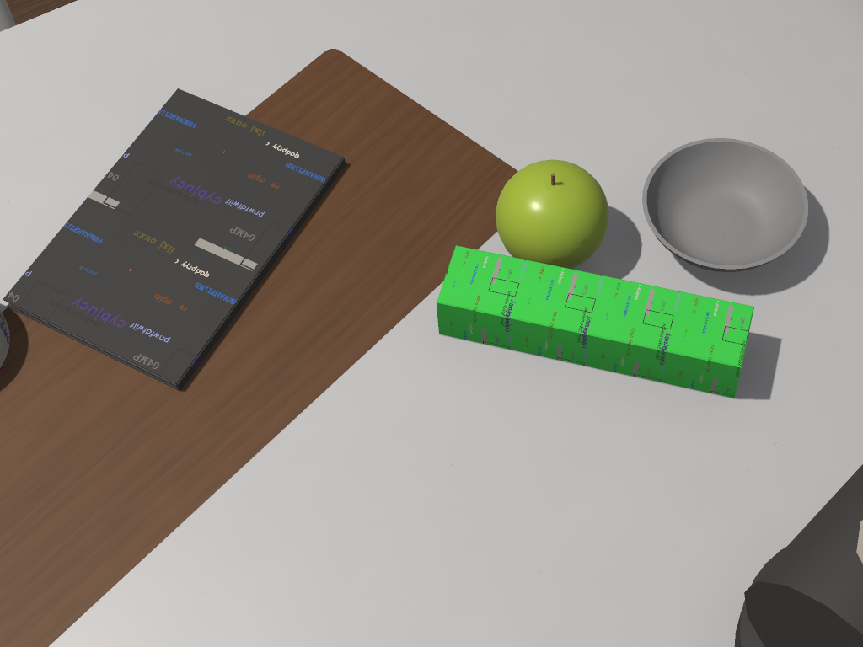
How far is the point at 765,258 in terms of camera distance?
3.274 ft

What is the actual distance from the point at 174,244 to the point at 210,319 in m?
0.069

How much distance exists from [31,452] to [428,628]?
28.5cm

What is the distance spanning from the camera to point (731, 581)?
2.937ft

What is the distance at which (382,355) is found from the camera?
994mm

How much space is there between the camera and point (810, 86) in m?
1.099

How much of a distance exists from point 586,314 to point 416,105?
0.800ft

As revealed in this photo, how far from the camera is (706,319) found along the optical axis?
0.949m

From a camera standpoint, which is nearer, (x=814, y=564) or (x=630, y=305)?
(x=814, y=564)

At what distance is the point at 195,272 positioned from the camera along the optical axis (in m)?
1.026

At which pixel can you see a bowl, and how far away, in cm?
[725,204], 104.1 cm

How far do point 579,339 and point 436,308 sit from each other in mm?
94

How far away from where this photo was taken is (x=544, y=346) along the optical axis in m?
0.974

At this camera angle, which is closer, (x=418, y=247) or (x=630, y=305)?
(x=630, y=305)

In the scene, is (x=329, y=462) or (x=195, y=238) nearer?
(x=329, y=462)

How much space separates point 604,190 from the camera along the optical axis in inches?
41.64

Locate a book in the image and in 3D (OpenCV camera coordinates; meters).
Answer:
[176,237], at (-0.177, -0.059, 1.042)

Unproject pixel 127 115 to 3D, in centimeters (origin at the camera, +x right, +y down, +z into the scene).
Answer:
(-22.6, -15.5, 111.8)

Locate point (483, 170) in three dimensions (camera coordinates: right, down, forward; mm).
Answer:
(37, -109, 1073)
